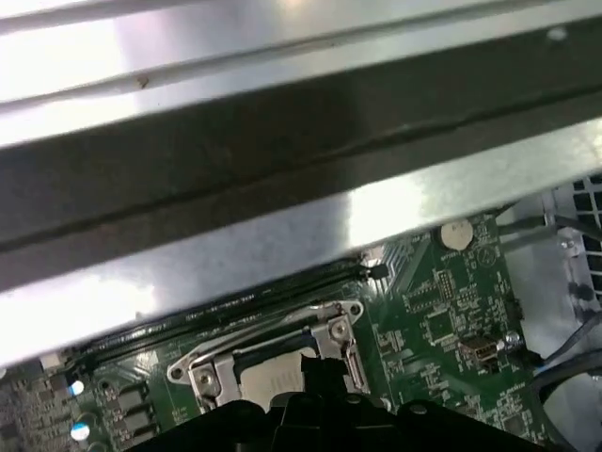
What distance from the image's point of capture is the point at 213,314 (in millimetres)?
183

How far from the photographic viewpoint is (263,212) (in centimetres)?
3.8

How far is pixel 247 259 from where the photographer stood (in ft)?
0.123

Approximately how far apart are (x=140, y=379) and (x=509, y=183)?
0.185 m

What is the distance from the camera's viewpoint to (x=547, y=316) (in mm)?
243

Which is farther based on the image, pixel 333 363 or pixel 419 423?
pixel 333 363

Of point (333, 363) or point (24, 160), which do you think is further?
point (333, 363)

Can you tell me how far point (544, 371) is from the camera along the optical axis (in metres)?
0.200

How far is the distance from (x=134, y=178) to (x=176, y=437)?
0.077 metres

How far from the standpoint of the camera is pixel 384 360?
20.4 cm

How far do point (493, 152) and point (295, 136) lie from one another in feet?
0.078

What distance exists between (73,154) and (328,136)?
0.024 metres

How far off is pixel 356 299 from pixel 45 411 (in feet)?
0.516

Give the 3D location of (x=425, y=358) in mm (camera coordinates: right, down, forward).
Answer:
(71, 71, 209)

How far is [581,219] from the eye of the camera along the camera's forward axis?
23.4 centimetres

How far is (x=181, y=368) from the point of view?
0.594 ft

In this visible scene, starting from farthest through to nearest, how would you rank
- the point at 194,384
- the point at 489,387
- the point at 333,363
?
the point at 489,387 > the point at 194,384 > the point at 333,363

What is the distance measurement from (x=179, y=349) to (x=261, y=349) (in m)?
0.040

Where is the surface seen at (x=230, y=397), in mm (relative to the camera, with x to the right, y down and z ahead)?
(-33, 81, 180)

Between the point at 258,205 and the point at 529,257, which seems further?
the point at 529,257

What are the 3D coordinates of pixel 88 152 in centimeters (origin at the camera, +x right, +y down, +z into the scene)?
(-1.9, -0.7, 3.4)

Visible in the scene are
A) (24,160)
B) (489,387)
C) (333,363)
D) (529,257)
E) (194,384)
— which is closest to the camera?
(24,160)

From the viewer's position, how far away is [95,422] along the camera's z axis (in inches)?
6.82
